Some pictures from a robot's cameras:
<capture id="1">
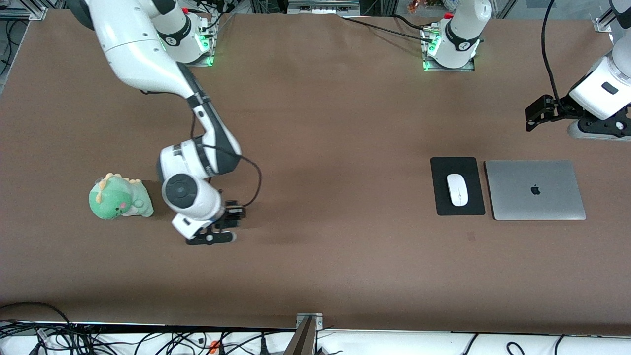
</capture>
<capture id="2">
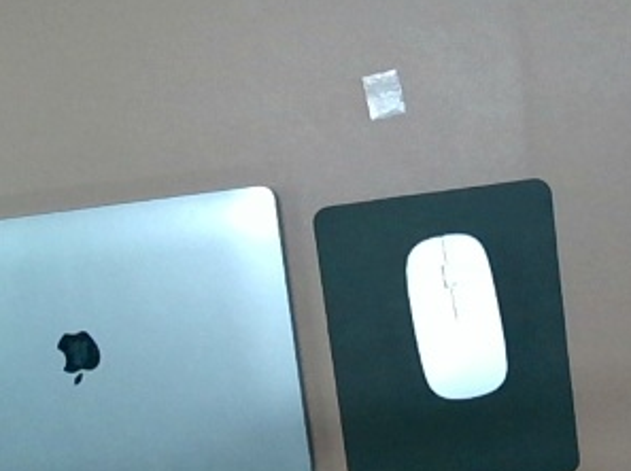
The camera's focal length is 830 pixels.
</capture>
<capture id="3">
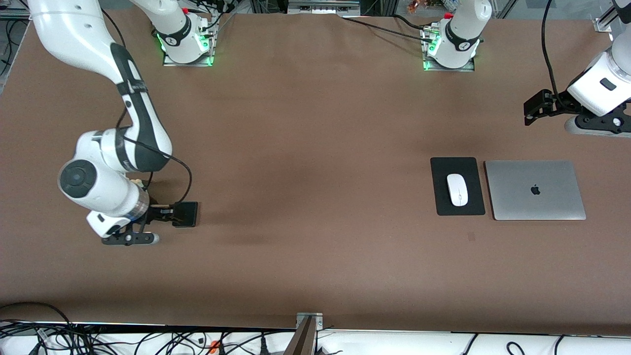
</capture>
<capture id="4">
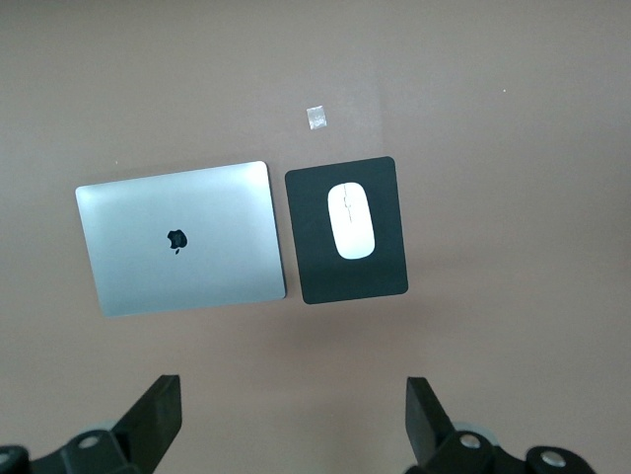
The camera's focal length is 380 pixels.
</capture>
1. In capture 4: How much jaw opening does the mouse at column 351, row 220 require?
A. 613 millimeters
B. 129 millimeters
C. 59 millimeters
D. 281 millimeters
C
